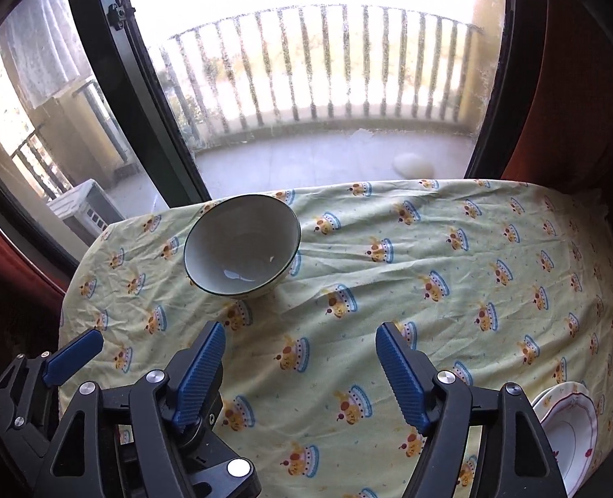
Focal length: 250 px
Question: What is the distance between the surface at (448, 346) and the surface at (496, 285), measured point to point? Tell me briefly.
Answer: Approximately 11.6 cm.

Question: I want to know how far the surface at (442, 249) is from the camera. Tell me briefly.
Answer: 30.2 cm.

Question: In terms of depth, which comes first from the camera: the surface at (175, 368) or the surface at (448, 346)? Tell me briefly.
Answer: Pretty sure it's the surface at (175, 368).

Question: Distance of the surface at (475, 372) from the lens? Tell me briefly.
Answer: About 21.0 cm.

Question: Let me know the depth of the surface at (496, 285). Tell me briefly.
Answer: That's 26.4 cm.

